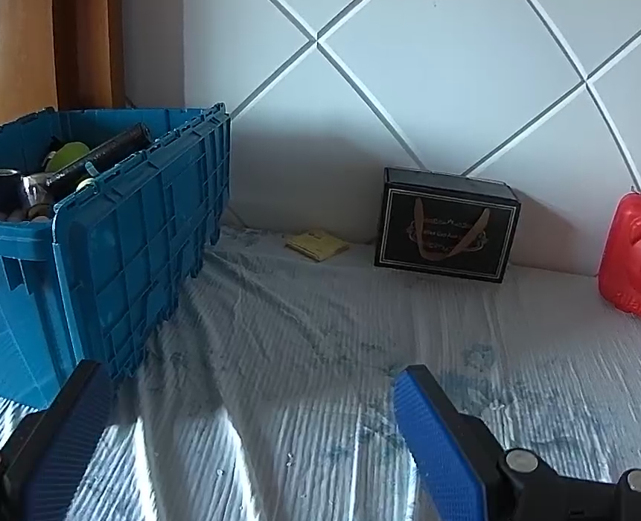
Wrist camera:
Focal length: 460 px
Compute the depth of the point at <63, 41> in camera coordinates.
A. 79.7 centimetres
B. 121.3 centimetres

A.

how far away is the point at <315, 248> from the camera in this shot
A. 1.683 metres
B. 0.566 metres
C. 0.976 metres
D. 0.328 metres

C.

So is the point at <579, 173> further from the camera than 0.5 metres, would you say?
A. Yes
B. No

A.

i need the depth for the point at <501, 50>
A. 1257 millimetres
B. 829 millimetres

B.

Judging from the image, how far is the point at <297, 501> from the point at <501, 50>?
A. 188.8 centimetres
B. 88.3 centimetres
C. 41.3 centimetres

B.

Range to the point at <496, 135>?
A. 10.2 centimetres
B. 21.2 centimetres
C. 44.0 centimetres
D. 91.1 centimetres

D.

